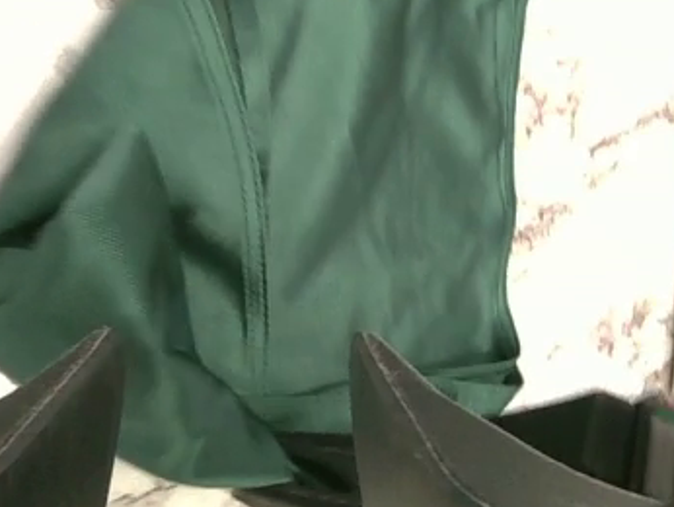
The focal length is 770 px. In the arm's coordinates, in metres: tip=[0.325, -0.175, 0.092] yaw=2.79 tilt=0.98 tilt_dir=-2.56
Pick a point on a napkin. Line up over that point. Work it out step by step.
Napkin: at (361, 147)
Where the gripper would land: (61, 293)
Offset right in the image ≈ 0.124 m
Offset up in the image ≈ 0.038 m
Image right, in the arm's axes = (cos(yaw), sin(yaw)) = (cos(2.79), sin(2.79)) = (-0.939, 0.344)
Image up, in the arm's axes = (-sin(yaw), cos(yaw)) = (-0.344, -0.939)
Move = offset right · image right + offset up · image up = 0.124 · (-0.939, 0.344) + 0.038 · (-0.344, -0.939) = (-0.130, 0.007) m
Goal = tip + move = (0.325, -0.175) + (-0.130, 0.007) = (0.195, -0.168) m
Length of the move = √((-0.130)² + 0.007²) = 0.130 m
Lined up to begin with (within 0.02 m)? 0.130 ≥ 0.02, so no
